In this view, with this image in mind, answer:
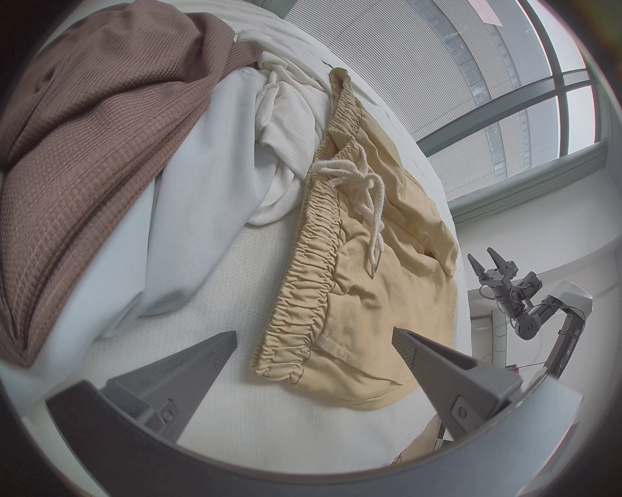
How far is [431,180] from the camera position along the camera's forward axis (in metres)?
0.699

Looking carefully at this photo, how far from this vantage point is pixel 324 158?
0.426 feet

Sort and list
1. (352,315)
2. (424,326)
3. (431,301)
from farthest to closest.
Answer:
(431,301), (424,326), (352,315)

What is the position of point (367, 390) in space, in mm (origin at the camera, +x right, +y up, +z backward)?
(44, -110, -102)

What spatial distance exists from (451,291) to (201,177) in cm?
47.0

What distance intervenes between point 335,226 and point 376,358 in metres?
0.115

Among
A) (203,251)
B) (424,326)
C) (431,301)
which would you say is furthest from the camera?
(431,301)

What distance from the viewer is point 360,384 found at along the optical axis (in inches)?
3.83

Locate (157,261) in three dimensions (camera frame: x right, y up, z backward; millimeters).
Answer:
(-61, -5, -52)

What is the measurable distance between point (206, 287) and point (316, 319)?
6.3cm

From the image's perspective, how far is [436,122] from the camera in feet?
2.953

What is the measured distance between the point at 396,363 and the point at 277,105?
0.261m

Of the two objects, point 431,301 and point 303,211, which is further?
point 431,301

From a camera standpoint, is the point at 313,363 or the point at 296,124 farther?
the point at 296,124

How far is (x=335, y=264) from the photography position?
111 millimetres

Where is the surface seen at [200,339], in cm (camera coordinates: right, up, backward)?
(-5.5, -4.5, -6.7)

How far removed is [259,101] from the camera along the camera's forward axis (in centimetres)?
9.7

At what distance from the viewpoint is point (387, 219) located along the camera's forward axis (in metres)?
0.188

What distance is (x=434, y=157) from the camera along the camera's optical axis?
3.569ft

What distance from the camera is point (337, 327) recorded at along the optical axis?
98 millimetres

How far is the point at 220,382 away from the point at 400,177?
9.44 inches

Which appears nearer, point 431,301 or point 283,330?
point 283,330

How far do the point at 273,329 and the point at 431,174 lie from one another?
111.4cm
